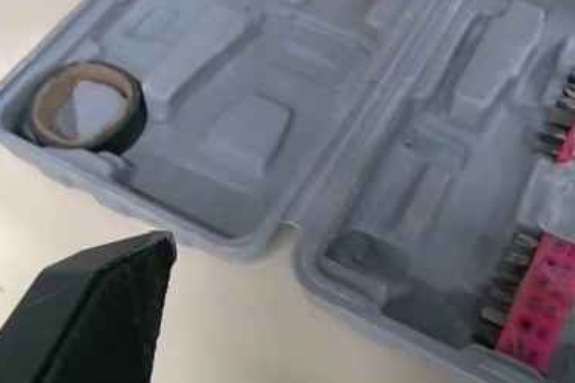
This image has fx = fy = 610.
(1) teleop here, will the black tape roll seen at (122, 130) fit between the pads at 0.02 m open? (yes/no)
Solution: no
(2) From the camera, how far is the black tape roll seen at (122, 130)?
Solution: About 0.224 m from the camera.
